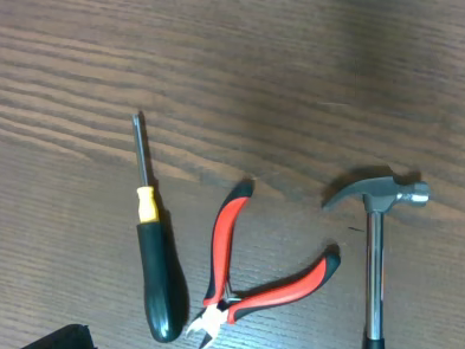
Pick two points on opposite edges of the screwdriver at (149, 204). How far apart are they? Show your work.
True span ≈ 15.2 cm
Opposite edges: (137, 114), (169, 341)
Span in pixels = √((169 − 137)² + (341 − 114)²) = 229 px
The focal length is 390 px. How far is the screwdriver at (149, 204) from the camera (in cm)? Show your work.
Depth = focal length × true span ÷ span in pixels = 390 × 15.2 ÷ 229 = 25.9 cm
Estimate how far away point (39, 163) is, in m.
0.263
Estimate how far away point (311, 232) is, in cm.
25.6
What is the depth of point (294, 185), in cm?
25.7
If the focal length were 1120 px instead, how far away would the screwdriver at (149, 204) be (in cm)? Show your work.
Depth = focal length × true span ÷ span in pixels = 1120 × 15.2 ÷ 229 = 74.3 cm
